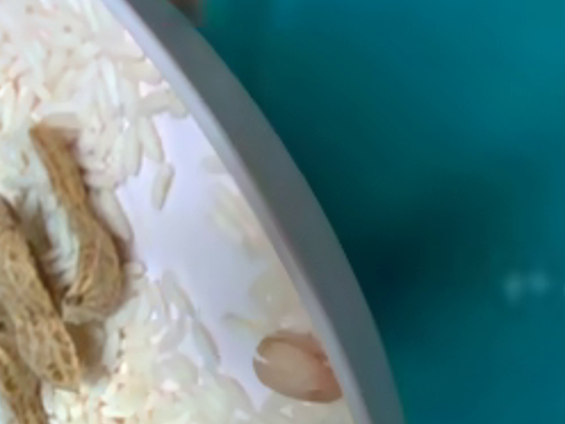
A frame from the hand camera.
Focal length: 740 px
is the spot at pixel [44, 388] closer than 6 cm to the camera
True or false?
false
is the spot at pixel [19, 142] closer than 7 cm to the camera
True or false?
false
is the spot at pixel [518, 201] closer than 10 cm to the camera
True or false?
false
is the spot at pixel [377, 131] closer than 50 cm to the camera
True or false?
true
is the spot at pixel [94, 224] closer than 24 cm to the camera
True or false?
true
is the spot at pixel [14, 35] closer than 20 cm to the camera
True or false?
true
